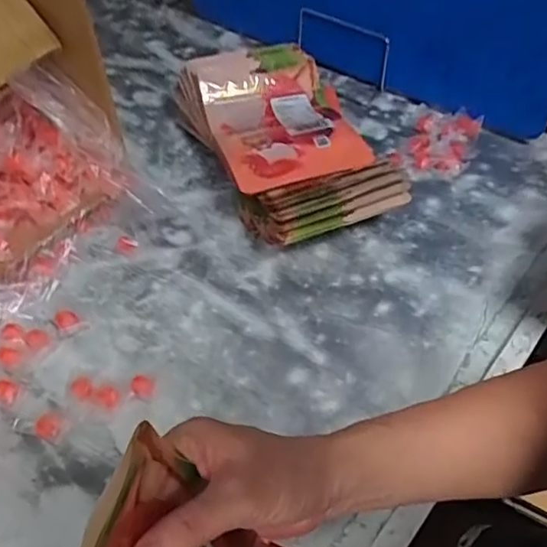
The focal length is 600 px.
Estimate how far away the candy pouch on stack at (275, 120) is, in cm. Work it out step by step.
Edge pixels: (180, 70), (373, 161)
Physical span ≈ 26.0 cm
Span in pixels = √((373 - 180)² + (161 - 70)²) = 213 px
Distance from the camera = focal length × physical span / span in pixels = 600 × 26.0 / 213 = 73.2 cm
